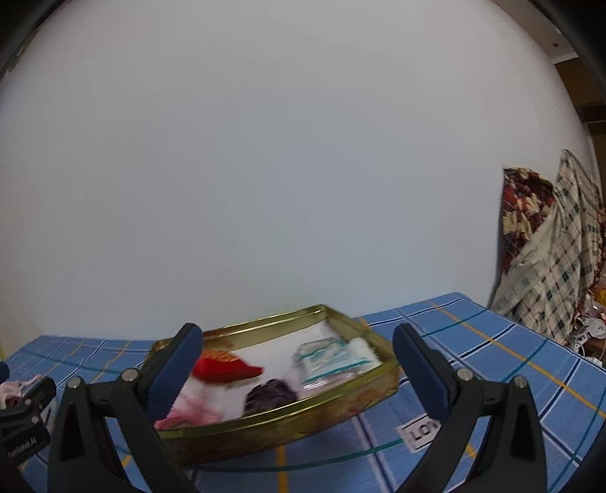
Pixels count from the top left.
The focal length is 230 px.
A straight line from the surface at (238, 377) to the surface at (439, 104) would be 62.4 cm long.
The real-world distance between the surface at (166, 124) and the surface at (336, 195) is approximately 33.9 cm.
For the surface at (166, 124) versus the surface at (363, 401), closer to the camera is the surface at (363, 401).
